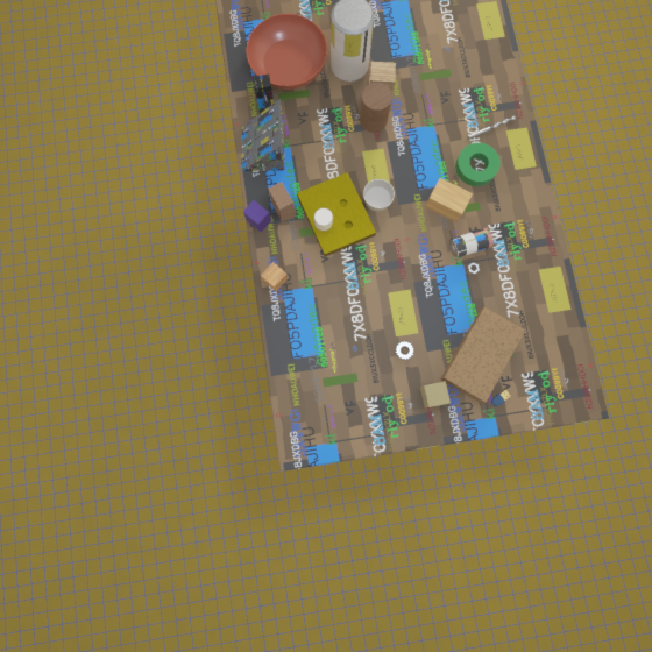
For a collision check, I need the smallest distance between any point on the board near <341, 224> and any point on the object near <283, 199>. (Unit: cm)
1.6cm.
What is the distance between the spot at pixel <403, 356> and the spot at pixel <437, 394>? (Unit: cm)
7.8cm.
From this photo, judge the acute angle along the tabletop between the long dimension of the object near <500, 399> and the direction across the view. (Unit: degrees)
34 degrees.
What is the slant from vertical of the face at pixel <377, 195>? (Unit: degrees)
90 degrees.
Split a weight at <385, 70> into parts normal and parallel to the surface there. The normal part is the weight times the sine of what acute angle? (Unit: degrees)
90 degrees.
